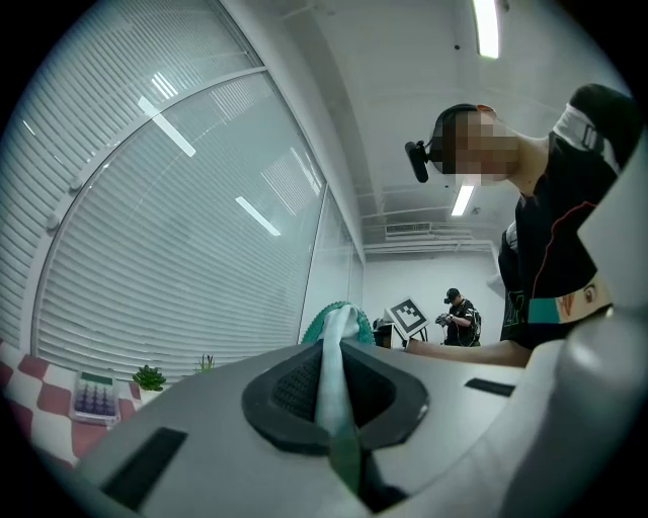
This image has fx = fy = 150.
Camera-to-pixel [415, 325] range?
0.22 m
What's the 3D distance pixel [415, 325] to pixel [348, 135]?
2.37 m
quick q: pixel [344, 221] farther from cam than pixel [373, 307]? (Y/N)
N
